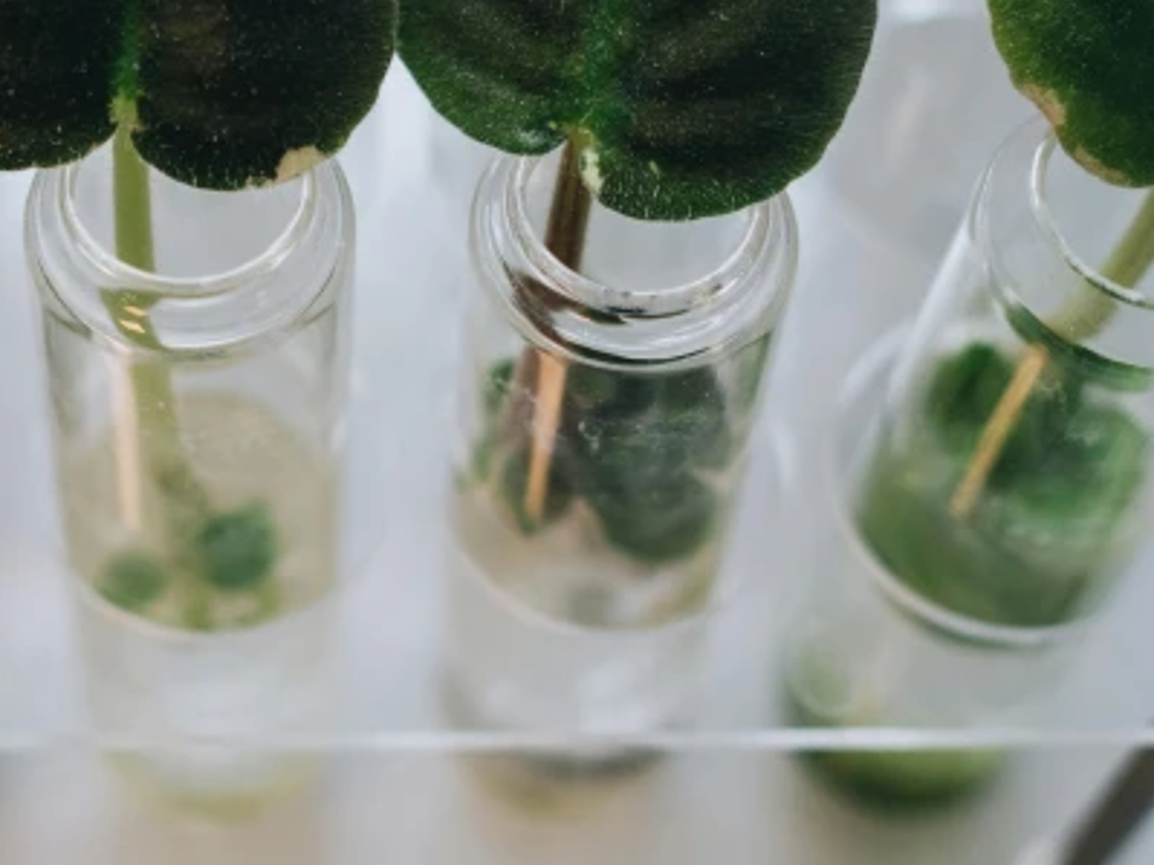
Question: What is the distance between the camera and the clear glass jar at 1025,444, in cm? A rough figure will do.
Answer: 29 cm.

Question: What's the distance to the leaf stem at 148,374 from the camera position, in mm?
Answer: 281 mm.

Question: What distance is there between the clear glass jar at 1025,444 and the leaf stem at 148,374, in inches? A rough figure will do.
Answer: 3 in.

